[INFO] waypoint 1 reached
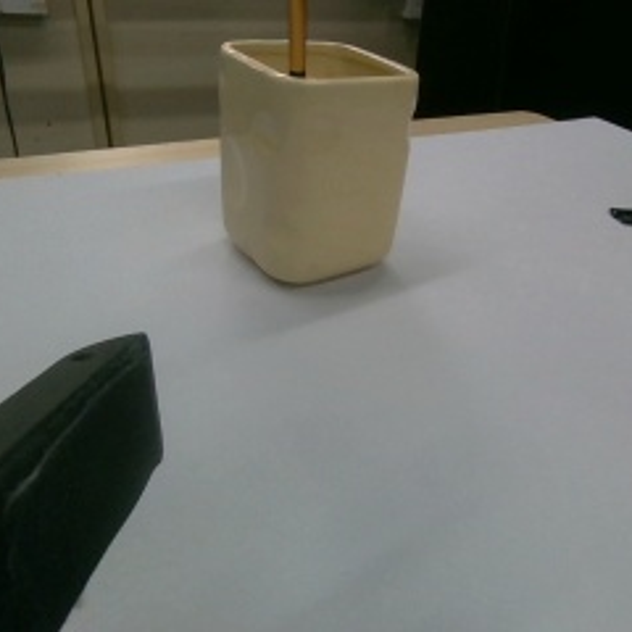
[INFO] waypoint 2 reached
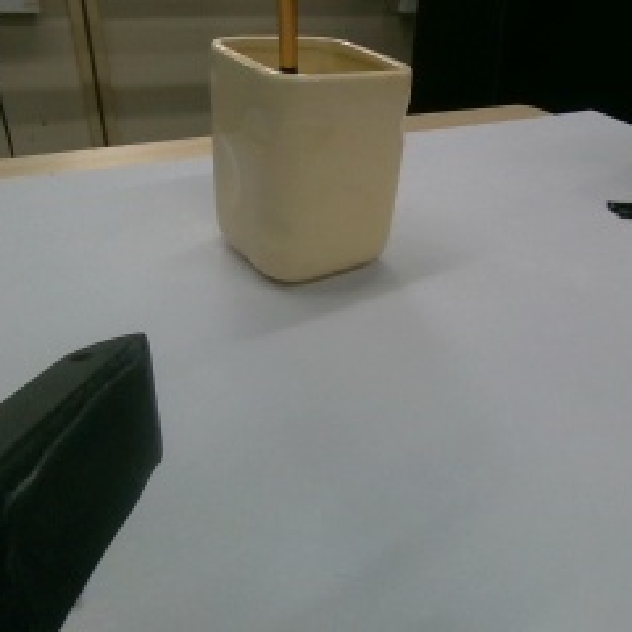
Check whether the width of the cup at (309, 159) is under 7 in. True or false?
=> true
